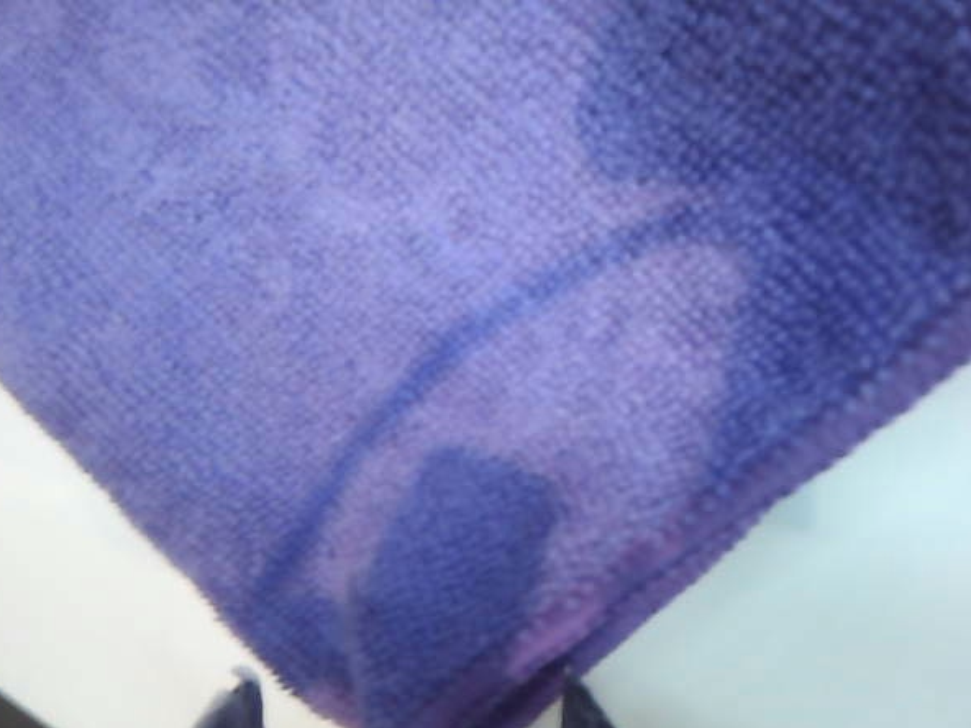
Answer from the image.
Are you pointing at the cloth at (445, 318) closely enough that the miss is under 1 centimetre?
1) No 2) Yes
1
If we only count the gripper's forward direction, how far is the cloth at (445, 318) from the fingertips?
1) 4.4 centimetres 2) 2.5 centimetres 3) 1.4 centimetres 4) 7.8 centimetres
1
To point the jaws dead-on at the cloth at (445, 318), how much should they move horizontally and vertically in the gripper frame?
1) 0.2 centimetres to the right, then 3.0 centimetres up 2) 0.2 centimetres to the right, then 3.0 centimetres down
1
